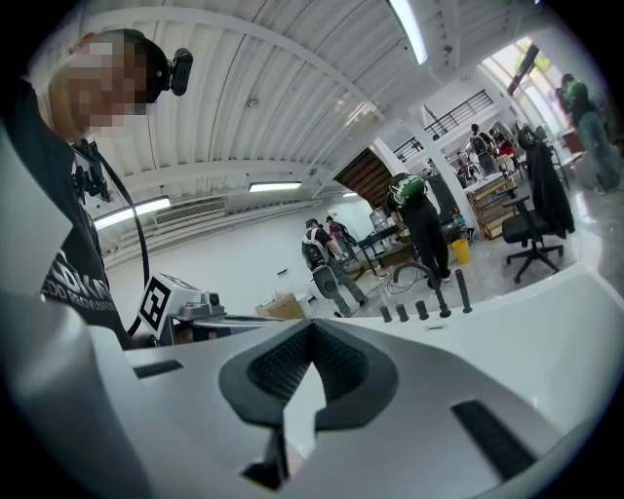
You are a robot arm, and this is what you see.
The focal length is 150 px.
**Question:** I want to know how far point column 341, row 138 is from the camera.
**Answer:** 2.50 m

**Question:** distance from point column 265, row 263 to point column 341, row 138?
**Answer:** 3.17 m

**Question:** Is it point column 265, row 263 or point column 432, row 212 that's farther from the camera?
**Answer:** point column 265, row 263

**Question:** Point column 441, row 177 closer than 1 m to the lens? Answer yes or no.
**Answer:** no

**Question:** how much behind point column 439, row 223 is point column 292, row 305
**Answer:** 1.22 m

